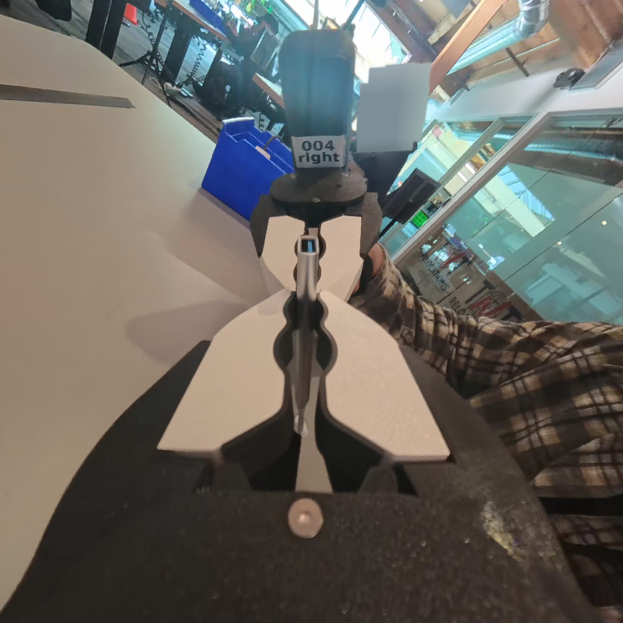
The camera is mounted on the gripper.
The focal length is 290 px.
[INFO] relative depth pixel 168,306 wrt pixel 290,506 (metres): 0.215
[INFO] pixel 523,309 behind pixel 210,296 (depth) (metres): 2.228
[INFO] pixel 29,341 depth (metres): 0.177
[INFO] measured depth of pixel 14,348 (metres): 0.170
[INFO] measured depth of pixel 541,441 (metres): 0.316
[INFO] distance pixel 541,441 to pixel 523,309 (metres): 2.725
